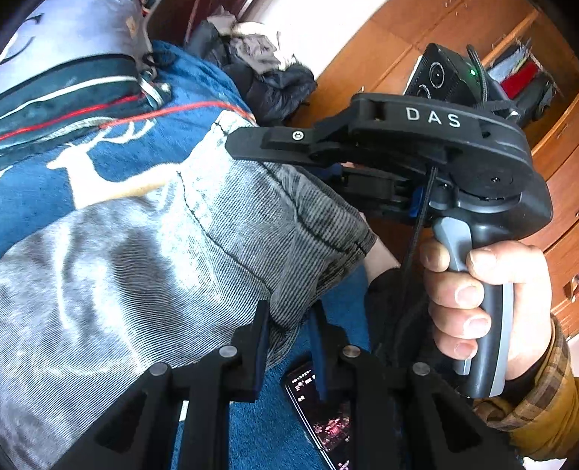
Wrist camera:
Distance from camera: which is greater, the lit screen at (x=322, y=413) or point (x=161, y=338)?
The lit screen at (x=322, y=413) is further away.
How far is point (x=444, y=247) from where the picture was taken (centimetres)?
10.2 cm, roughly.
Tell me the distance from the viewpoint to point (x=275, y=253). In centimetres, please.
Point (x=275, y=253) sits about 12.9 cm away.
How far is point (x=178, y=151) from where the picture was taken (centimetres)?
23.9 cm from the camera.
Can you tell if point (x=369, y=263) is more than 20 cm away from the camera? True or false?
True.
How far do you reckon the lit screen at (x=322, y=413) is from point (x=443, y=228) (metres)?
Roughly 0.180 m in a straight line.
